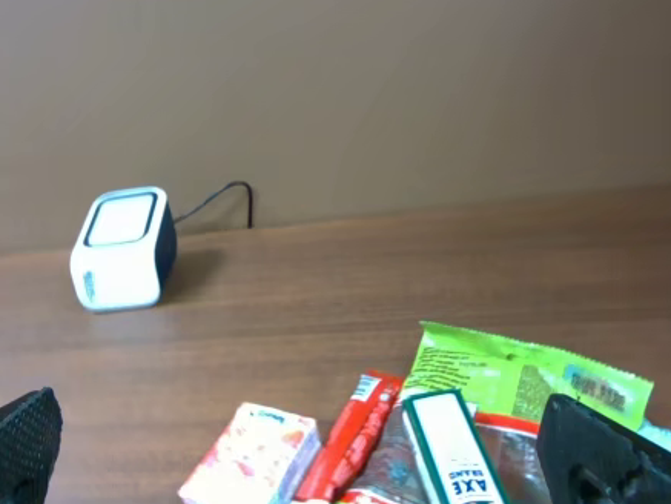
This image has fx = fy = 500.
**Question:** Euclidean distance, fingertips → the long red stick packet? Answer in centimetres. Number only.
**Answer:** 21.2

